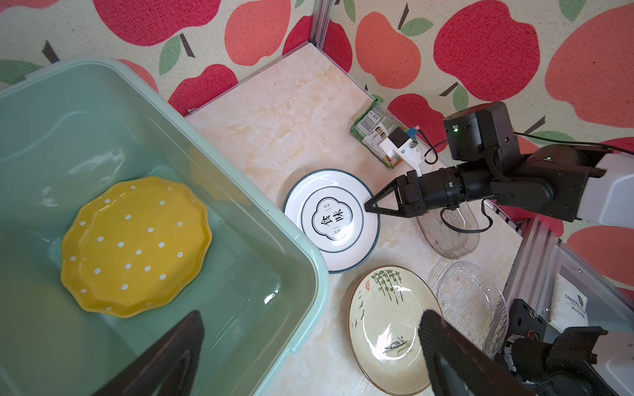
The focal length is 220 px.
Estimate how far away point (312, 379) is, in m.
0.344
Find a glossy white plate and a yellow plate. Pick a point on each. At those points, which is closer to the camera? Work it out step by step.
Glossy white plate: at (327, 198), depth: about 42.8 cm
Yellow plate: at (137, 240), depth: about 34.7 cm
Compare the depths: 34.7 < 42.8
Closer to the camera: yellow plate
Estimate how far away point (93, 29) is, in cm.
28.5
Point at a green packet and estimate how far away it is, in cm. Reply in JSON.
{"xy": [373, 127], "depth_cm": 52.3}
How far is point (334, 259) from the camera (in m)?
0.396
